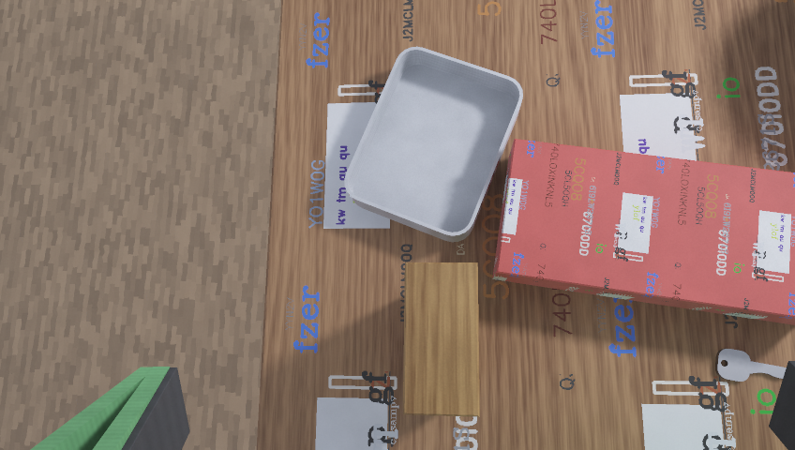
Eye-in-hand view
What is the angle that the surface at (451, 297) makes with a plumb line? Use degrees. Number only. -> 90
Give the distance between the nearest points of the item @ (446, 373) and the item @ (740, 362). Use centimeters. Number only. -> 14.8
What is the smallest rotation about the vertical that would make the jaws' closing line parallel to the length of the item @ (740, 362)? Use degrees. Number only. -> 11
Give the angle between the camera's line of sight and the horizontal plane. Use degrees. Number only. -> 77
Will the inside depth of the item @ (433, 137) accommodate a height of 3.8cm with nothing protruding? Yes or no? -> No
